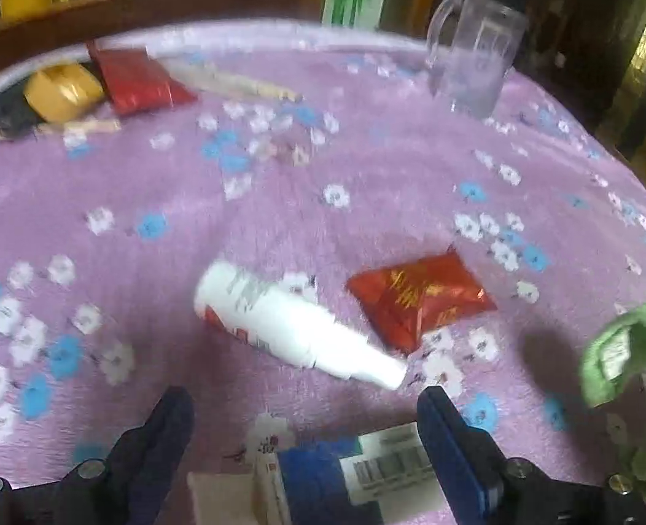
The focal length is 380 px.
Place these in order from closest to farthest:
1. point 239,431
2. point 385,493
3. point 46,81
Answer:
point 385,493
point 239,431
point 46,81

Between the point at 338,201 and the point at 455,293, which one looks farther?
the point at 338,201

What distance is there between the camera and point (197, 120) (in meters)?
0.303

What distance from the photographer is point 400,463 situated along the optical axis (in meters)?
0.115

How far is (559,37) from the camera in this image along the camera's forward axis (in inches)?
86.55

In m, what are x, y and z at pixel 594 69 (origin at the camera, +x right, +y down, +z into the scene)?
(2.114, -1.547, 2.085)

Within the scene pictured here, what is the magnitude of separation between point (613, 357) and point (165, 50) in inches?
21.57

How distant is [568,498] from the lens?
59 millimetres

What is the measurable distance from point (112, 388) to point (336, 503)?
0.366ft

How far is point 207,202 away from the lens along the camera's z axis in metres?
0.235

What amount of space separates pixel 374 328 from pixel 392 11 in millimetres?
917

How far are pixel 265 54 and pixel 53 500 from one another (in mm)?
508

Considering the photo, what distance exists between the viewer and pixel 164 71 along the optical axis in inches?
13.68

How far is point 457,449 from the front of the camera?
0.080 meters

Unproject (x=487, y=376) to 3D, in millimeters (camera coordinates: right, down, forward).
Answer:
(90, 60, 183)

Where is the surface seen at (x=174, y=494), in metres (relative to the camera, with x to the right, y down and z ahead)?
(-0.059, 0.092, 0.121)

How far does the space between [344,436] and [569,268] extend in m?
0.232

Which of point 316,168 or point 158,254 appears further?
point 316,168

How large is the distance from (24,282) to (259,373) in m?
0.152

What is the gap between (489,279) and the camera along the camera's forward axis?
233mm

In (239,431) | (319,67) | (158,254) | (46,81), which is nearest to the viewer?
(239,431)

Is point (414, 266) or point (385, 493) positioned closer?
point (385, 493)

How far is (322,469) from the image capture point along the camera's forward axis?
111mm
